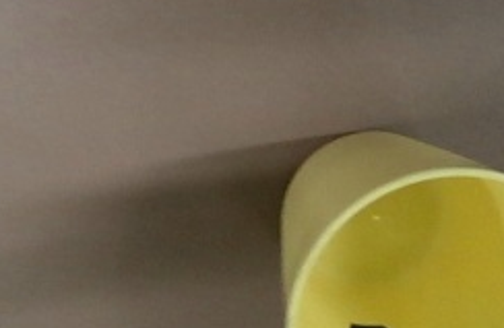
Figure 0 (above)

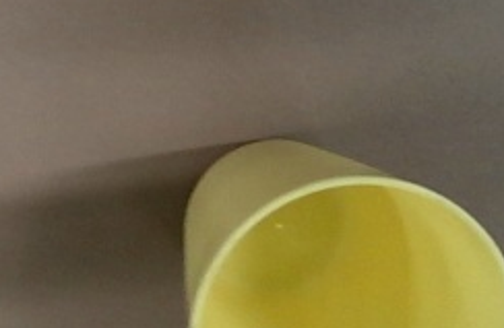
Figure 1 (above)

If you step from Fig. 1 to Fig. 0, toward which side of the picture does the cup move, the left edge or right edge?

Right edge

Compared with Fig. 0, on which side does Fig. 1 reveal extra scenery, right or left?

Right

